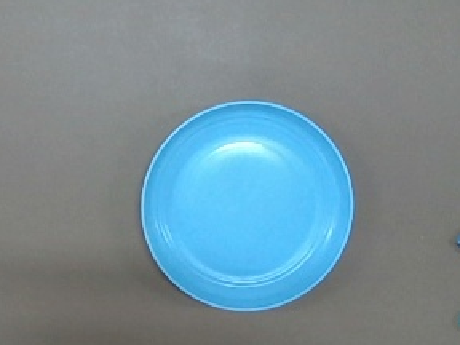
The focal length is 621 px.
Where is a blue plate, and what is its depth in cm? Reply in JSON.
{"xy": [247, 205], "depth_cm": 59.2}
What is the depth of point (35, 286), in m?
0.606
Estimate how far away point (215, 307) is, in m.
0.607
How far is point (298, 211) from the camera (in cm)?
59.2
